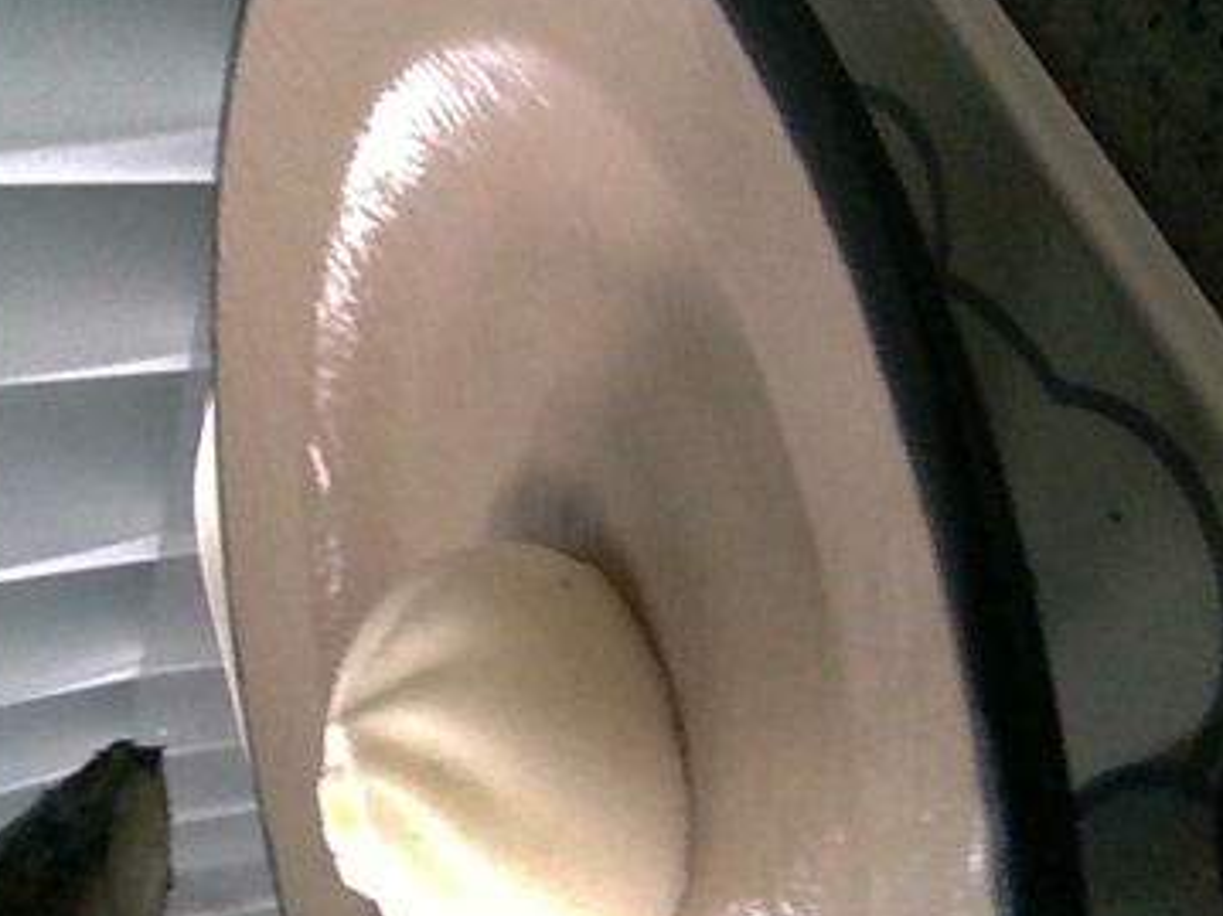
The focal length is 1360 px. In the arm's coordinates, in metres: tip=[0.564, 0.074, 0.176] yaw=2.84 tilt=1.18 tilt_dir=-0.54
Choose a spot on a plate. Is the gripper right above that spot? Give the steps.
Plate: pixel (574, 277)
Going straight down, the gripper lands at: (1200, 670)
Gap right in the picture ≈ -0.078 m
Gap up in the picture ≈ 0.025 m
Picture right, in the arm's axes = (cos(yaw), sin(yaw)) = (cos(2.84), sin(2.84)) = (-0.955, 0.297)
Picture up, in the arm's axes = (-sin(yaw), cos(yaw)) = (-0.297, -0.955)
Move = gap right × picture right + gap up × picture up = -0.078 × (-0.955, 0.297) + 0.025 × (-0.297, -0.955) = (0.067, -0.047) m
New position = tip + move = (0.564, 0.074) + (0.067, -0.047) = (0.631, 0.027) m
Distance to move = √(0.067² + (-0.047)²) = 0.082 m
Lined up (within 0.02 m)? 0.082 ≥ 0.02, so no
